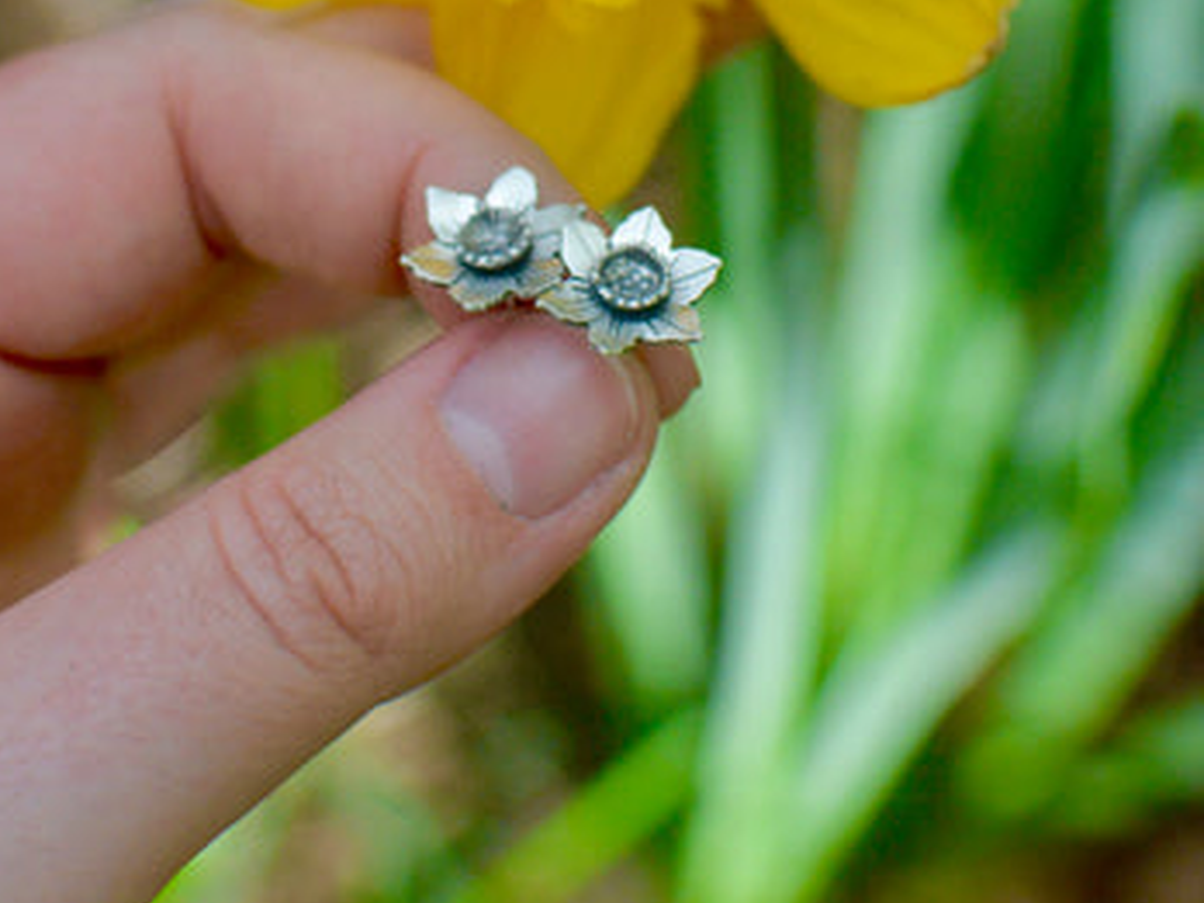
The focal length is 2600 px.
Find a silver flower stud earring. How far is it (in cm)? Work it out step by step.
Pixel: (631, 281)
Endpoints: (541, 292), (704, 292)
Span in the image = 704 − 541 = 163 px
Physical span ≈ 1.1 cm
Depth = focal length × physical span ÷ span in the image = 2600 × 1.1 ÷ 163 = 17.5 cm
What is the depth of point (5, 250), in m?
0.23
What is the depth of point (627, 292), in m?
0.18
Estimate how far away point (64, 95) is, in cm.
22.9
